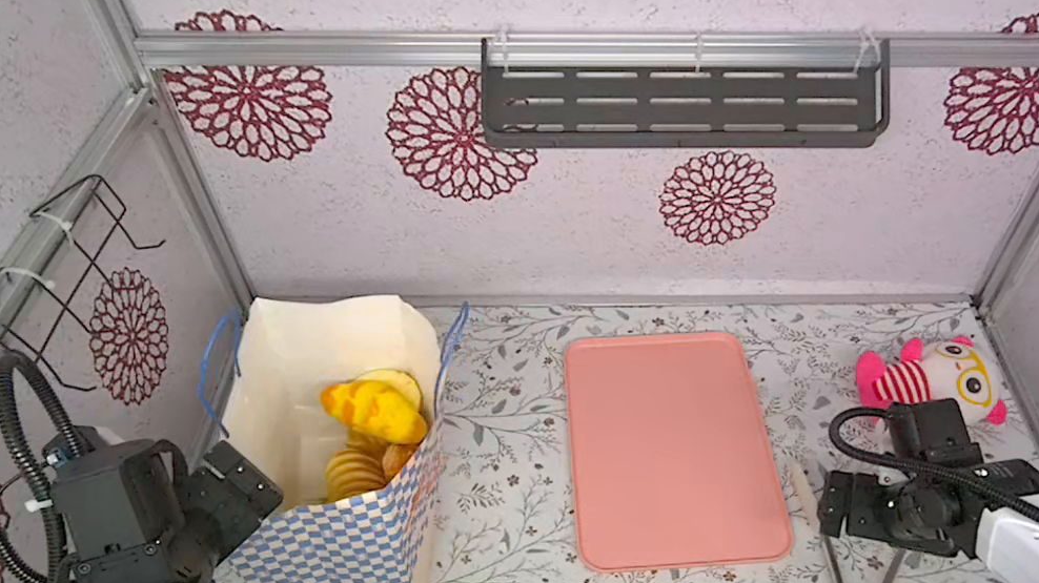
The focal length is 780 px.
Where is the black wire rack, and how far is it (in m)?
(83, 225), 0.829 m
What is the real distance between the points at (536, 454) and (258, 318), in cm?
39.8
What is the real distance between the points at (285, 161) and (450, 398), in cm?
40.0
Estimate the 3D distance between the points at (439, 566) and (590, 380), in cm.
35.1
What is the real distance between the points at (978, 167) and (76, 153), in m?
1.148
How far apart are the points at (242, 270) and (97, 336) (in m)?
0.333
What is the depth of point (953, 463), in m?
0.677
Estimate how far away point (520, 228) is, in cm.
117.4
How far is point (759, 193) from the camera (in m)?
1.146
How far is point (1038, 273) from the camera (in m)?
1.182
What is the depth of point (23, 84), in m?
0.785
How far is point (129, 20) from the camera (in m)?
0.923
